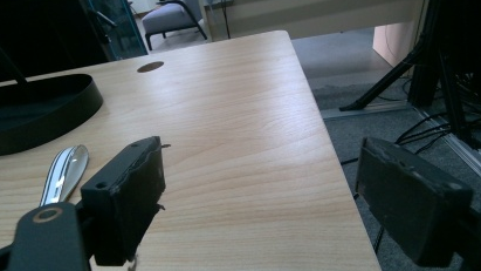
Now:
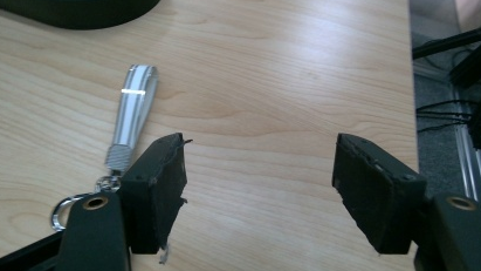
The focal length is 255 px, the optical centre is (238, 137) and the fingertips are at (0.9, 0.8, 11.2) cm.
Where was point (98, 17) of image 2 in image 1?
[42, 133]
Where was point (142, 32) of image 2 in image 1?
[80, 133]
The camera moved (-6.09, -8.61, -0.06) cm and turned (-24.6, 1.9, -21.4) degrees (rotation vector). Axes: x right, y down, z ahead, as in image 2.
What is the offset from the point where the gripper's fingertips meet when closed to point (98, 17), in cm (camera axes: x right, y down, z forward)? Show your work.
Same point in image 1: (42, 133)
Lens distortion: small
Corrected for the turn = (42, 133) rotated by (24.6, -1.9, 21.4) degrees = (31, -78)
Disparity in y = -78 - 17 = -95 px
Pixels from centre = -78 - 137 = -215 px
Depth = (focal length * move down - pixels from centre * move ahead) / disparity = (255 * (-8.61) - (-215) * (-0.06)) / (-95) = (-2195.55 - 12.9) / (-95) = -2208.45 / (-95) = 23.2 cm
Right of the camera ~ -12.8 cm
Down from the camera ~ -11.2 cm
Offset = (right, down, depth) - fingertips = (-12.8, -11.2, 23.2) - (0.9, 0.8, 11.2) = (-13.7, -12.0, 12.0) cm
Would closing now pinch that exact spot? no
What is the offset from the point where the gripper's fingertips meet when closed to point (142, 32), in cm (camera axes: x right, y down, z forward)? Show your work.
Same point in image 1: (80, 133)
Lens distortion: small
Corrected for the turn = (80, 133) rotated by (24.6, -1.9, 21.4) degrees = (78, -58)
Disparity in y = -58 - 32 = -90 px
Pixels from centre = -58 - 137 = -195 px
Depth = (focal length * move down - pixels from centre * move ahead) / disparity = (255 * (-8.61) - (-195) * (-0.06)) / (-90) = (-2195.55 - 11.7) / (-90) = -2207.25 / (-90) = 24.5 cm
Right of the camera ~ -9.4 cm
Down from the camera ~ -10.3 cm
Offset = (right, down, depth) - fingertips = (-9.4, -10.3, 24.5) - (0.9, 0.8, 11.2) = (-10.3, -11.1, 13.3) cm
Would closing now pinch that exact spot? no
